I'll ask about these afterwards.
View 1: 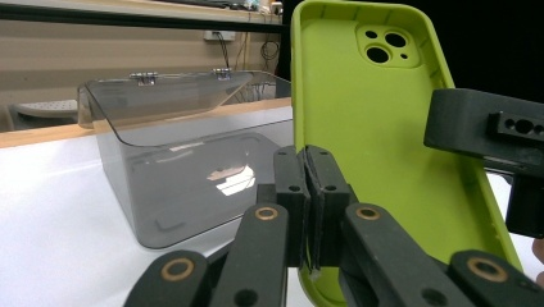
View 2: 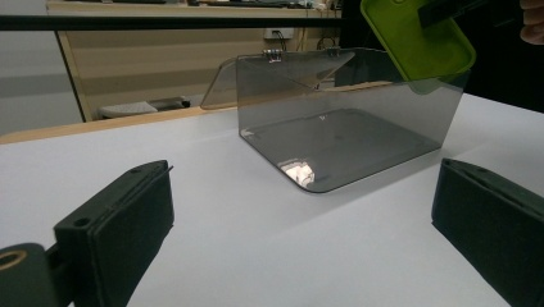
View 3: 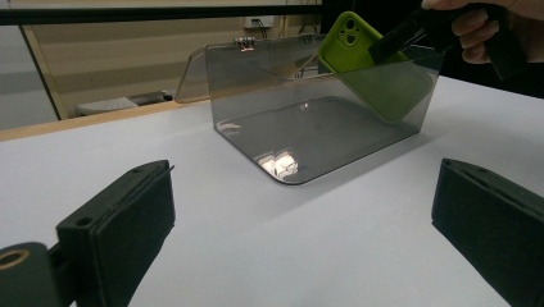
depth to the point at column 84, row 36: 43 inches
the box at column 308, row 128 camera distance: 9 inches
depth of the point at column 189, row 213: 9 inches
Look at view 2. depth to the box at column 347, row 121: 9 inches
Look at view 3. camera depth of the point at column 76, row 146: 12 inches
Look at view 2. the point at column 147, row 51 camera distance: 49 inches
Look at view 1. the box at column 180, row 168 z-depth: 8 inches
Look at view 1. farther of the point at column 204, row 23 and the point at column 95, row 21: The point at column 204, row 23
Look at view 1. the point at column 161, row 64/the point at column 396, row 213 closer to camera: The point at column 396, row 213
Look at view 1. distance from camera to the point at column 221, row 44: 59 inches
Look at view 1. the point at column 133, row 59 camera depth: 50 inches
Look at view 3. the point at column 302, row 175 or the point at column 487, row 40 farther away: The point at column 487, row 40
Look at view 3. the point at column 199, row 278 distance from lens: 7 inches
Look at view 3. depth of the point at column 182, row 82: 15 inches
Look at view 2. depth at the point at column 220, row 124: 15 inches
